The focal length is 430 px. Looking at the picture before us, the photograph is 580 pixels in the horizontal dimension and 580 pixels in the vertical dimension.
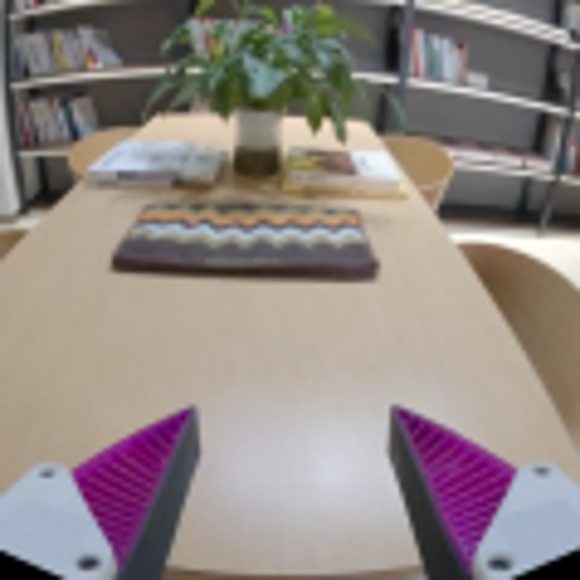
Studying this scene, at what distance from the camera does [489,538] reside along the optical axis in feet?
0.247

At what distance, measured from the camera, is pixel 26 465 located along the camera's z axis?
0.929ft

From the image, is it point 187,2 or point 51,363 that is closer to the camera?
point 51,363

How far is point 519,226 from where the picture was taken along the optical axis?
94.39 inches

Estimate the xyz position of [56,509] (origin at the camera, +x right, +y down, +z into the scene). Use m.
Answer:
(-0.057, 0.056, 0.082)

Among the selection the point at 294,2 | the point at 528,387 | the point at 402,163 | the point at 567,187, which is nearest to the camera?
the point at 528,387

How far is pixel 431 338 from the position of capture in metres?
0.447

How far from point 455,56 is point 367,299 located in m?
2.027

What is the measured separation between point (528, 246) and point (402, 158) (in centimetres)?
147.9

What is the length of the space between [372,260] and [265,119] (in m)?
0.386

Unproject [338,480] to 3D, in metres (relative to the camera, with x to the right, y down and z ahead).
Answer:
(0.038, 0.149, 0.309)

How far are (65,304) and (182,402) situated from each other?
0.212 metres

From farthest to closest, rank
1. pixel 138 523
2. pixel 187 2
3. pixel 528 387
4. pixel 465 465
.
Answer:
pixel 187 2 → pixel 528 387 → pixel 465 465 → pixel 138 523

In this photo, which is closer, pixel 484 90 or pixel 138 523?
pixel 138 523

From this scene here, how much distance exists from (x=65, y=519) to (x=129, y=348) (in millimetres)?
352

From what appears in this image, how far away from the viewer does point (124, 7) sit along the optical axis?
182.8 cm

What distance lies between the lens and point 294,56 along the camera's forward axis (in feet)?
1.846

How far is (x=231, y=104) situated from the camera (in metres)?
0.647

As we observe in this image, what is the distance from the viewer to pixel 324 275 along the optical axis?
0.537 metres

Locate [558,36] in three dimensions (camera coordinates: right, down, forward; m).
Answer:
(1.508, -1.358, 1.690)

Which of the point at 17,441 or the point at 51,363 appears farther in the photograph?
the point at 51,363

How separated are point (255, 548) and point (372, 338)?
256mm

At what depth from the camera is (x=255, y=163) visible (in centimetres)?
80.4
